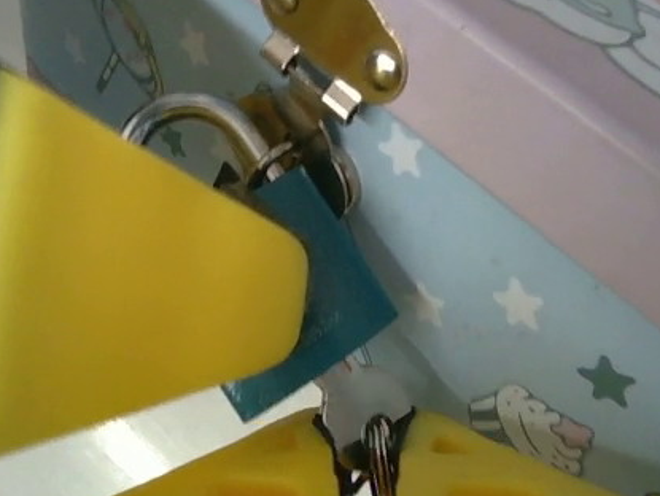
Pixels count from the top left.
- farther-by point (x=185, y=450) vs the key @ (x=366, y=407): 0.113 m
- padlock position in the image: (x=322, y=293)
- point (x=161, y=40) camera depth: 0.101 m
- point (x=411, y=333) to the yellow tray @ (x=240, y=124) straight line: Not visible
